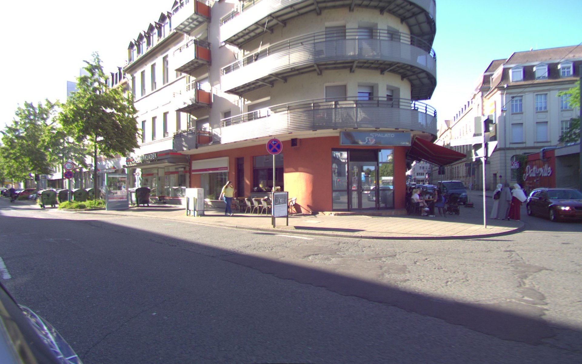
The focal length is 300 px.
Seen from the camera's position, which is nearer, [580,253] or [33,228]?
[580,253]

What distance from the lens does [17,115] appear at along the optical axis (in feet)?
130

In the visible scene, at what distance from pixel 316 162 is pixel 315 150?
563 millimetres

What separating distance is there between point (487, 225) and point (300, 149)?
8423 millimetres

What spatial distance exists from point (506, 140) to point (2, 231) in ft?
205

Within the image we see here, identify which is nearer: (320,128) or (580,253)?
(580,253)

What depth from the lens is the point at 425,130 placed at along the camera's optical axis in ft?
46.5

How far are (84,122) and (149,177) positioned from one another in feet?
27.2

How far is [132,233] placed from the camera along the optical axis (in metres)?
11.1

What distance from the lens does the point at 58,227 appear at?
13.7m

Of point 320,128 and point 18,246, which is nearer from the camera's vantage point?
point 18,246

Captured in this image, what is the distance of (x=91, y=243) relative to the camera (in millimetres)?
8903

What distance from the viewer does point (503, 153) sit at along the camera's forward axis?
5090 cm

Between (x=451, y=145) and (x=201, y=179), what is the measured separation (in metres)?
16.0

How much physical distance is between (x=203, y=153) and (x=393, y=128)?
12.2 metres

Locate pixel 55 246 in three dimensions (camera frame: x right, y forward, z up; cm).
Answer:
(-639, 836, -177)

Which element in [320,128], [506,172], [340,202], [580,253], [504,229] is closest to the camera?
[580,253]

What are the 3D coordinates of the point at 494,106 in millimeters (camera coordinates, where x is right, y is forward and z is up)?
(36474, 53038, 12729)

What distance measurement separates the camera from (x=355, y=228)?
11119 millimetres

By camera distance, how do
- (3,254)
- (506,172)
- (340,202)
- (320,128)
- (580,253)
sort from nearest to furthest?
(580,253), (3,254), (320,128), (340,202), (506,172)

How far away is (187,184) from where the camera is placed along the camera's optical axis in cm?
2284

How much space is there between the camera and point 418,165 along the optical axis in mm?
25427

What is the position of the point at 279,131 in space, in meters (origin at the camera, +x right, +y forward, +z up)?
(-0.34, 14.06, 2.25)
